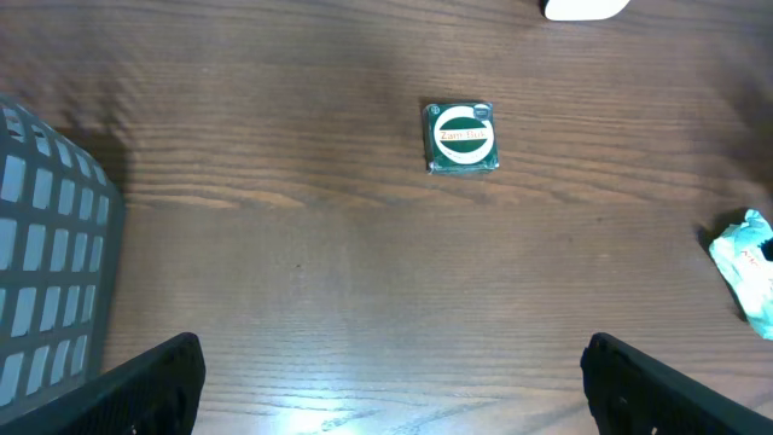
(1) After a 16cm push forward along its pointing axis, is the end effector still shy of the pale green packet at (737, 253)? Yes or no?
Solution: yes
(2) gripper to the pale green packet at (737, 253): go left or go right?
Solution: From what I can see, right.
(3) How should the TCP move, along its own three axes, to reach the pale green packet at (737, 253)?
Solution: The gripper should go 32.7cm right, 11.8cm down and 24.4cm forward.
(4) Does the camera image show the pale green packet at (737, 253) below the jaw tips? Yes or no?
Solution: No.
